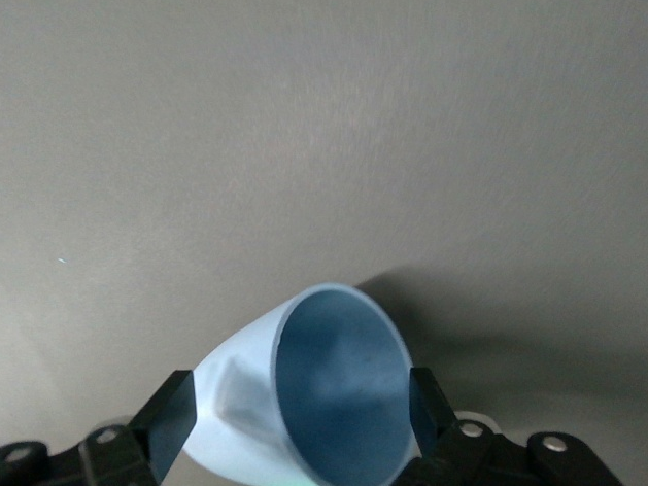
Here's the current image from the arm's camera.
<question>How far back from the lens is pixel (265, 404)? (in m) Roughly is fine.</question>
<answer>Estimated at 0.14m.</answer>
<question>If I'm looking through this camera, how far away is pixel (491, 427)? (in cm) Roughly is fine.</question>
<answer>Somewhere near 11cm.</answer>
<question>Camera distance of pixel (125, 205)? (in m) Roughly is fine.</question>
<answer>Somewhere near 0.26m.</answer>
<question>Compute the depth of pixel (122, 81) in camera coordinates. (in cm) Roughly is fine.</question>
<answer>I'd estimate 23cm.</answer>
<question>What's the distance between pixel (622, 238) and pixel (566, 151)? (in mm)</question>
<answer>Somewhere around 34mm.</answer>
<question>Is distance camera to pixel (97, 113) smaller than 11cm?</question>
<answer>No</answer>
